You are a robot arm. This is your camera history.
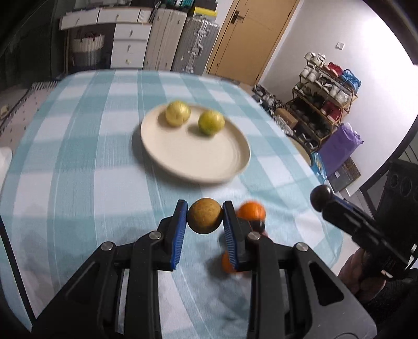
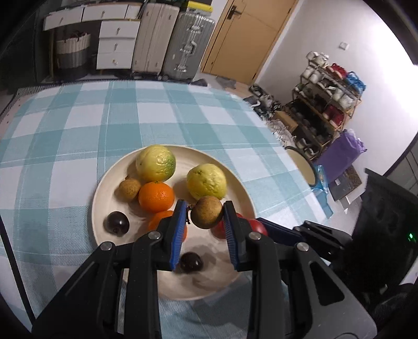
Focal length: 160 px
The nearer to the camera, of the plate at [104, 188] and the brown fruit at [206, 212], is the brown fruit.
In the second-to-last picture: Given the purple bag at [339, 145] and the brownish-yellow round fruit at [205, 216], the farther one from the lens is the purple bag.
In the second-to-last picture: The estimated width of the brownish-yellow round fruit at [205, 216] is 1.1 inches.
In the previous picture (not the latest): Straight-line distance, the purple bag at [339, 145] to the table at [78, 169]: 67.8 inches.
